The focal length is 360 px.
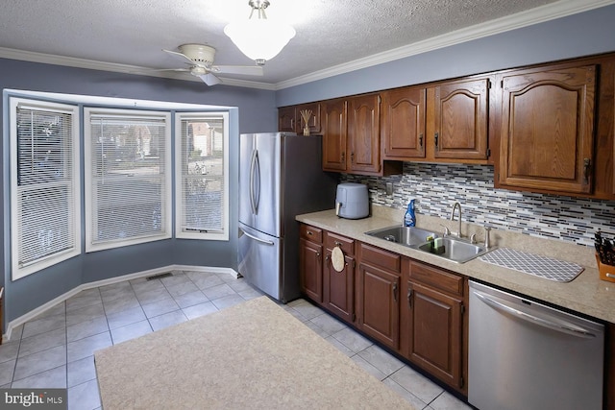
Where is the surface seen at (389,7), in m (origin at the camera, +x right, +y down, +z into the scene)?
(0.45, -1.09, 1.99)

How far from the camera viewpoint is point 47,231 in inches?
140

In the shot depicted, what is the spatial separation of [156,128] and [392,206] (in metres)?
2.91

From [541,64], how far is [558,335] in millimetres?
1455

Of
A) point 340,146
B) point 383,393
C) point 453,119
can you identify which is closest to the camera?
point 383,393

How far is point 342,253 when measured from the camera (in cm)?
311

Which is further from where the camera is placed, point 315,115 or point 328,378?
point 315,115

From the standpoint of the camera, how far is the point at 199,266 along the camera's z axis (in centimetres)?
457

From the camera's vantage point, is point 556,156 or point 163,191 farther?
point 163,191

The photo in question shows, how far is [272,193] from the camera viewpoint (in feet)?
11.6

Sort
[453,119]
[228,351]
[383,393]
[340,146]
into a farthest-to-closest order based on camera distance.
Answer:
[340,146]
[453,119]
[228,351]
[383,393]

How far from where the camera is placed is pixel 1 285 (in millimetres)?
2939

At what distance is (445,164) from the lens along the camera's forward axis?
2.92 m

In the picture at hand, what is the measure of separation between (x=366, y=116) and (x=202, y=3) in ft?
5.49

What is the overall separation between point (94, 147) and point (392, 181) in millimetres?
3203

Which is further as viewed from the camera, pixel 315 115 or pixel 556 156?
pixel 315 115

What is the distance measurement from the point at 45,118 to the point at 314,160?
263cm

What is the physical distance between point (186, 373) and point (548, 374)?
1.74 m

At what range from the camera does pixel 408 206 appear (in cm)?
317

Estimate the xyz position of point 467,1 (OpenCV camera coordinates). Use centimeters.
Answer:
(85, -109, 193)

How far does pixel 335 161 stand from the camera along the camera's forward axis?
3.57 m

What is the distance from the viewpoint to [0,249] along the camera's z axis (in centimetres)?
293

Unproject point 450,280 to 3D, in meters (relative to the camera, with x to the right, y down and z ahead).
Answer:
(0.88, 0.47, 2.23)
